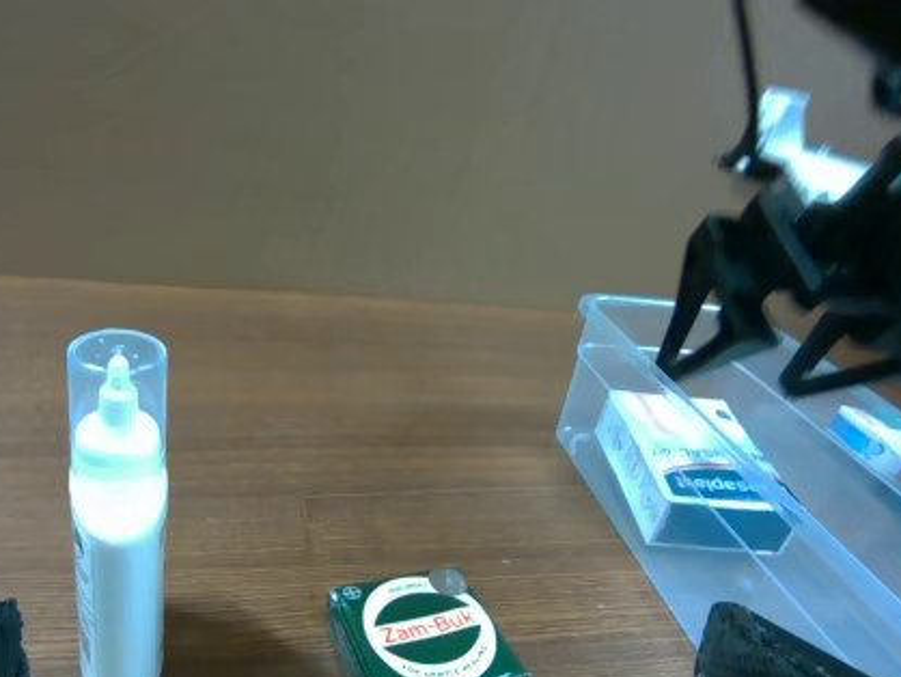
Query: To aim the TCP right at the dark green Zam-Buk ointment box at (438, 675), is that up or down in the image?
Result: down
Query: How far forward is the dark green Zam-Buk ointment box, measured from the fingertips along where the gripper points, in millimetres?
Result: about 122 millimetres
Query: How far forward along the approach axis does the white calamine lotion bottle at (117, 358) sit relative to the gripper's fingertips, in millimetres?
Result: about 117 millimetres
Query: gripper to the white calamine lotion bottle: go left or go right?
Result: left
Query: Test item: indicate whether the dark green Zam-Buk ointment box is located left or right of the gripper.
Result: right
